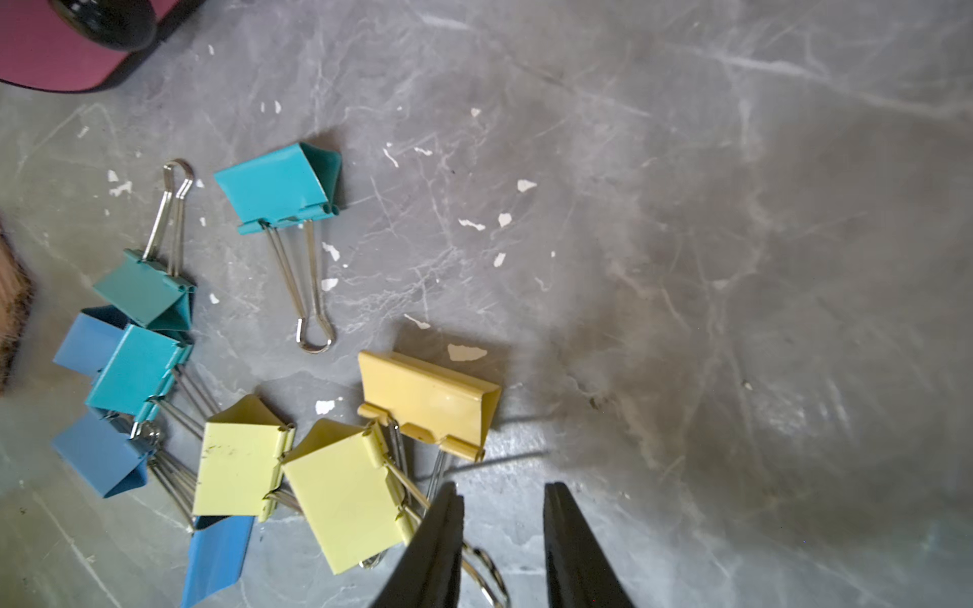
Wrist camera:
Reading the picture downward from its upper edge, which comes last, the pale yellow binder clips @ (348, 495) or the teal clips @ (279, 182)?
the pale yellow binder clips

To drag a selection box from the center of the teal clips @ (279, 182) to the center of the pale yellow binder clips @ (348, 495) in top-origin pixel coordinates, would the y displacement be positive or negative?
positive

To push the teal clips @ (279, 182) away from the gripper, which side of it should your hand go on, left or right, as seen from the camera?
right

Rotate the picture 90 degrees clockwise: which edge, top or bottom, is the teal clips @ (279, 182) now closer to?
top

